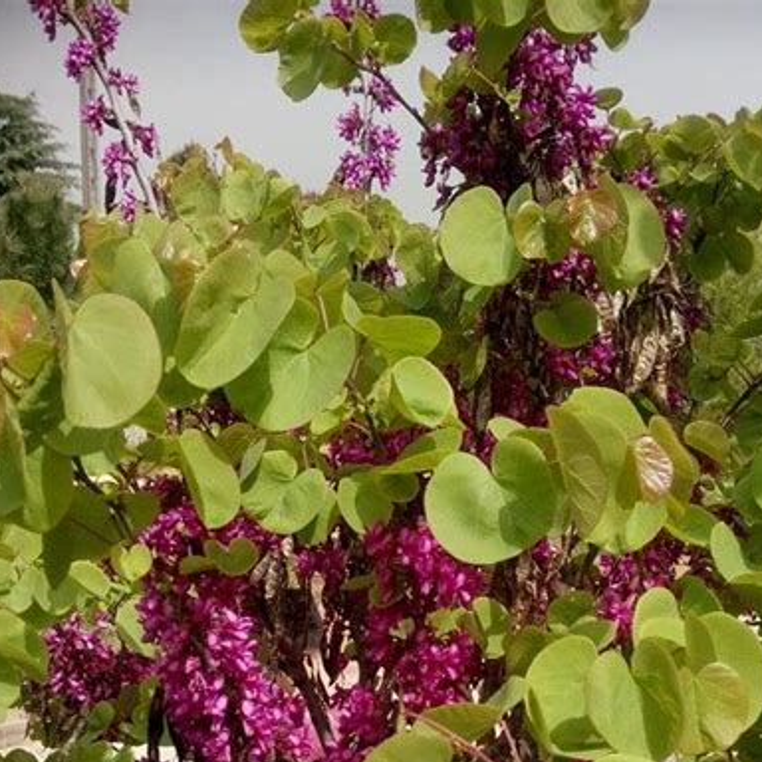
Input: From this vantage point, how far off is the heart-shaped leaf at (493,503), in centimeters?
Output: The depth is 92.7 cm.
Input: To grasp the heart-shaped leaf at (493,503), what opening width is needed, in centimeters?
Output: 7.1 cm, roughly.
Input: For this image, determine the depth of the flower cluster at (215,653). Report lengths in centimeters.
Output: That's 101.2 cm.
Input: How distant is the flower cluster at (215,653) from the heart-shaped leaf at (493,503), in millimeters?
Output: That's roughly 200 mm.
